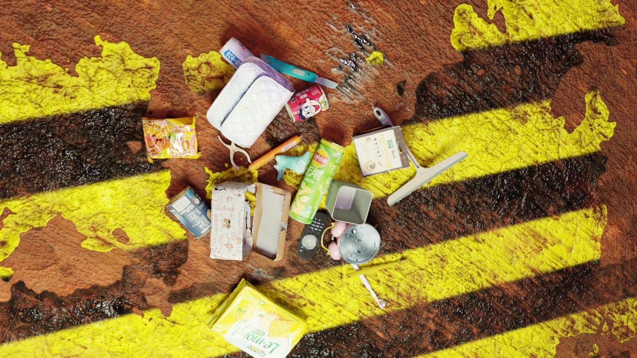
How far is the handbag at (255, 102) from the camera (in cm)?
105.5
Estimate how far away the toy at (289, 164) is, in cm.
116.1
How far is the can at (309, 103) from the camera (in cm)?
111.8
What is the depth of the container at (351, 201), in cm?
117.0
